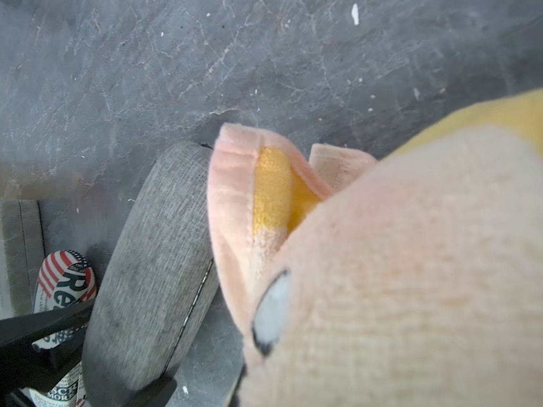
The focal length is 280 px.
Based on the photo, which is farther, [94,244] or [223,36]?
[94,244]

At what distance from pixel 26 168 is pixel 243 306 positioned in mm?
415

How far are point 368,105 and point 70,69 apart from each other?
0.305 metres

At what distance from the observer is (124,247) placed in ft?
0.521

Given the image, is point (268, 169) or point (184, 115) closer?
point (268, 169)

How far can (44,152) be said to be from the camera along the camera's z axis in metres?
0.334

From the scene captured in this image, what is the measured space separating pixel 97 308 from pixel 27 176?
0.306m

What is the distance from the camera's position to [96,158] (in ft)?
0.876

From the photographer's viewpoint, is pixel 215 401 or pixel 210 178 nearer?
pixel 210 178

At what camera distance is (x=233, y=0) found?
6.34 inches

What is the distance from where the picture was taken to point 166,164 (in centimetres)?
14.9

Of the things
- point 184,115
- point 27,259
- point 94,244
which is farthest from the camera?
point 27,259

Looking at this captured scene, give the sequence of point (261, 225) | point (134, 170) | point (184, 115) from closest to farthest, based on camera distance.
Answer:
point (261, 225) → point (184, 115) → point (134, 170)

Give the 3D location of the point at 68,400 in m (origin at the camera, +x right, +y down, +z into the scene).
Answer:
(-0.193, 0.174, 0.286)

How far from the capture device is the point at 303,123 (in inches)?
5.60

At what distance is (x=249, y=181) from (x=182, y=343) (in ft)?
0.353

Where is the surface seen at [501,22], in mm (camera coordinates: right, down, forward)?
(84, -62, 93)

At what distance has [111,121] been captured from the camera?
24.8cm

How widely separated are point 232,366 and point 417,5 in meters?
0.211

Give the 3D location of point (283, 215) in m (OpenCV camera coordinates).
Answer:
(0.004, 0.003, 0.092)

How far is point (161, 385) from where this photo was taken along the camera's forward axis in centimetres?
15.7

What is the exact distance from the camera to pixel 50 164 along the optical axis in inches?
12.86

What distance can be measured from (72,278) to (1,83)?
0.330 meters
